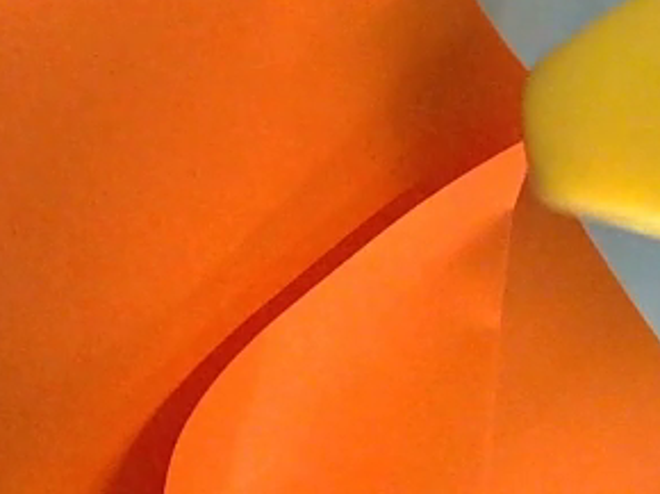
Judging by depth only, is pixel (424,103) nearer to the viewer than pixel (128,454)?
No
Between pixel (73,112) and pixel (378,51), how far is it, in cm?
Pixel (378,51) and pixel (73,112) are 4.5 cm apart.
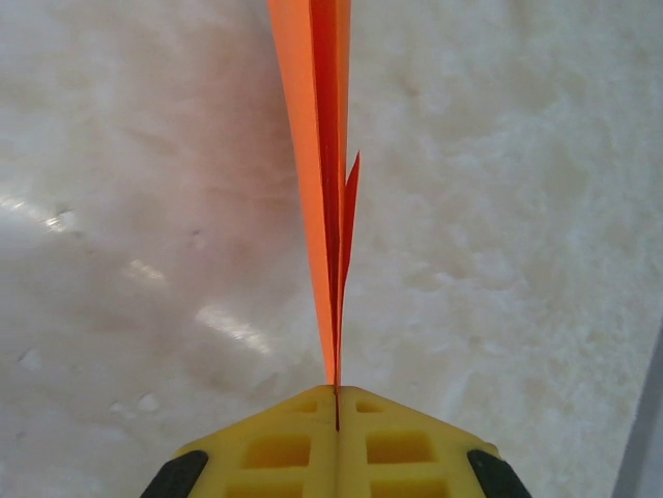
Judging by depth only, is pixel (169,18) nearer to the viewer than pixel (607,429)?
Yes
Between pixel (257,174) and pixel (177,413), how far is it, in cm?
Pixel (177,413) and pixel (257,174) are 11.6 cm apart.
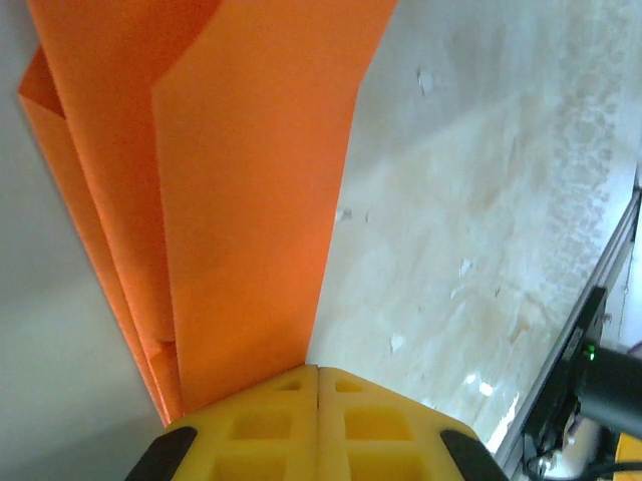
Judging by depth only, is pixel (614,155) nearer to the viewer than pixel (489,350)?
No
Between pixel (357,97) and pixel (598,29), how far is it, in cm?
Pixel (598,29) and pixel (357,97) are 22.6 cm apart.
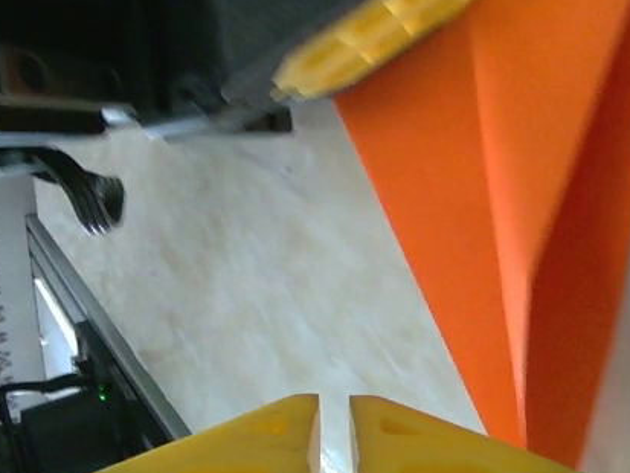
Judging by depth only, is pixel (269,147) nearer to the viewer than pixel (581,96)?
No
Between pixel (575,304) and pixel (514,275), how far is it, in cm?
Pixel (514,275) and pixel (575,304) are 1.5 cm apart.
